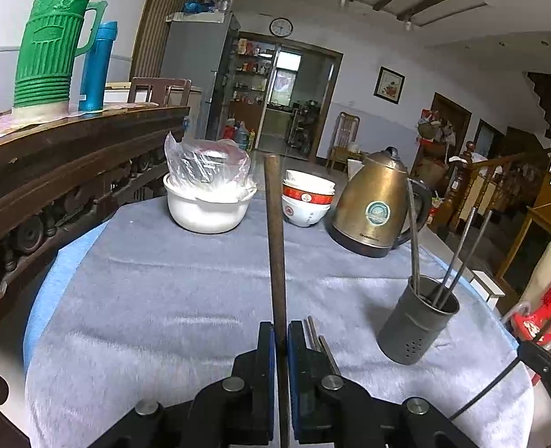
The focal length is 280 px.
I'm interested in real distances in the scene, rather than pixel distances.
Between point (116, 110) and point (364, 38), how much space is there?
15.531ft

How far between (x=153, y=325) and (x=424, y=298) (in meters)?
0.362

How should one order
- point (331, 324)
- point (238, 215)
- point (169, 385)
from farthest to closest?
point (238, 215) → point (331, 324) → point (169, 385)

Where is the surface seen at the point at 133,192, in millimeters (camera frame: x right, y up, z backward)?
(-360, 89, -637)

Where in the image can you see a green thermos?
(51,43)

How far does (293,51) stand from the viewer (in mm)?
4128

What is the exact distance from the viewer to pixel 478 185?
103.68 inches

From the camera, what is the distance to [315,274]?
18.43 inches

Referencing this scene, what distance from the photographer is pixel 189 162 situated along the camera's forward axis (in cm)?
45.0

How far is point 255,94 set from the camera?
14.369 ft

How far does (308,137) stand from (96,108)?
4685 mm

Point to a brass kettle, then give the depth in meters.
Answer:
[373,205], 0.542 meters

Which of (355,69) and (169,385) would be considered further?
(355,69)

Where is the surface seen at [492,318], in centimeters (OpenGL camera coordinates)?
(45.2, -17.9, -41.9)

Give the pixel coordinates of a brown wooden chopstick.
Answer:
(274, 237)

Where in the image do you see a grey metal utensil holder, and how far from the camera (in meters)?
(418, 321), 0.286 meters

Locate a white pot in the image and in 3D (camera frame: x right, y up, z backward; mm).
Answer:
(206, 208), at (-119, 28, -470)

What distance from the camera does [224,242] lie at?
49.8 centimetres

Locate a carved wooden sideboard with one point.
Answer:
(6, 183)

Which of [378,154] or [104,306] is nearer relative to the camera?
[104,306]

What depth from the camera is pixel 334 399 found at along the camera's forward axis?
0.066m

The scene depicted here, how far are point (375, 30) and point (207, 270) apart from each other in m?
5.030

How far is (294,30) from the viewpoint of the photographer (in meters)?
3.761
